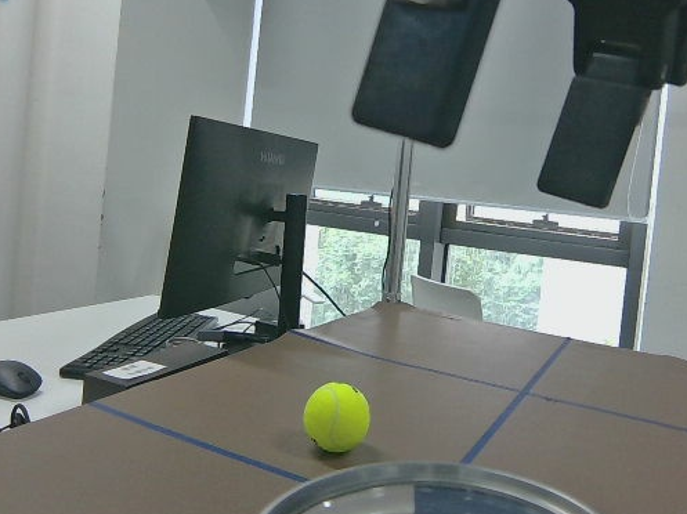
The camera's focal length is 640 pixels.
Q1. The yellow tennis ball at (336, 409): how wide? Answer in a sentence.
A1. My estimate is 67 mm.

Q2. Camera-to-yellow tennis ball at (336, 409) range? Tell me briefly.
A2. Roughly 638 mm from the viewpoint.

